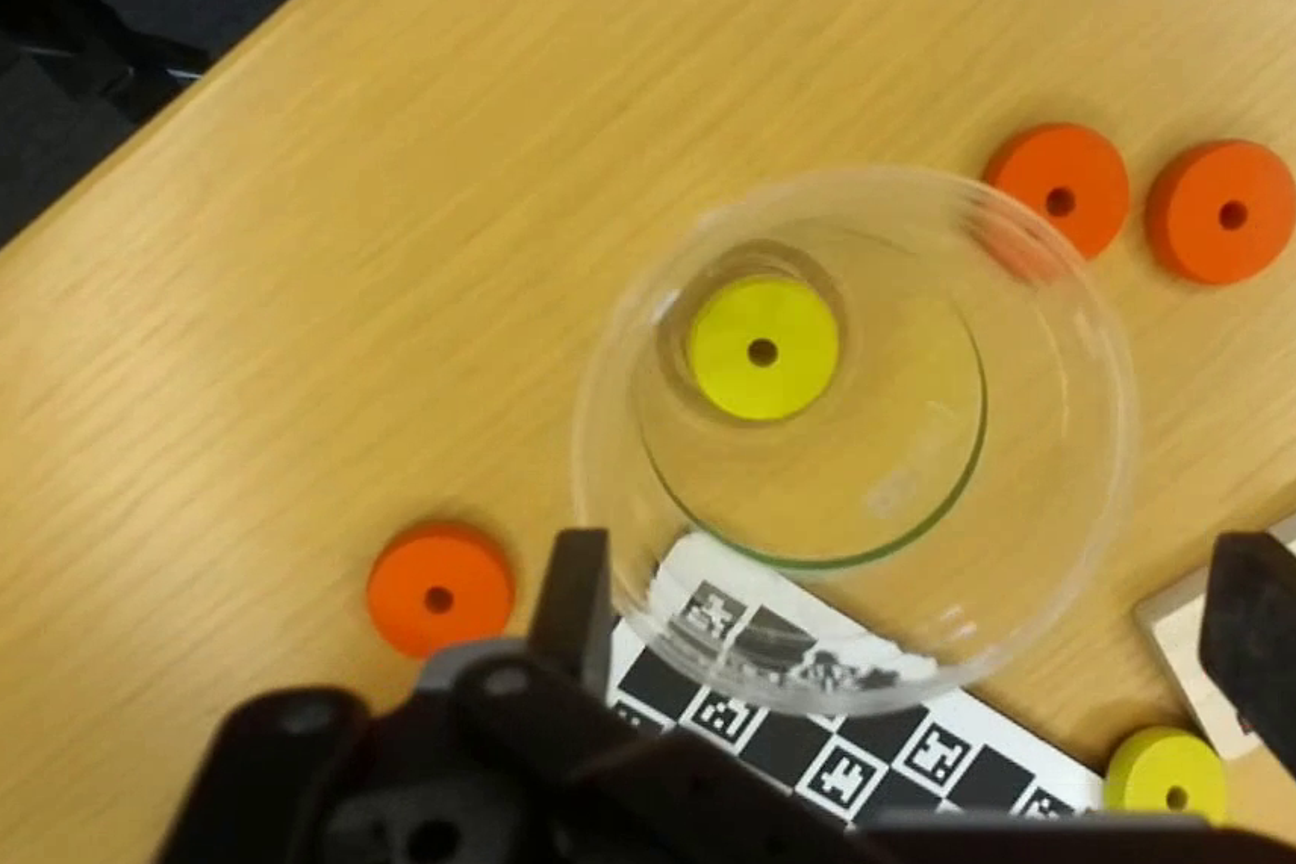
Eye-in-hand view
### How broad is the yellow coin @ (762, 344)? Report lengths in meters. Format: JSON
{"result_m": 0.038}

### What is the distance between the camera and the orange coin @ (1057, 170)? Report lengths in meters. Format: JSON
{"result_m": 0.275}

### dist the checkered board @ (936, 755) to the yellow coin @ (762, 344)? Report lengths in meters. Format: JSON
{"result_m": 0.131}

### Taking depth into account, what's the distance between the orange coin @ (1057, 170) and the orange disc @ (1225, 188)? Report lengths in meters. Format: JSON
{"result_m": 0.045}

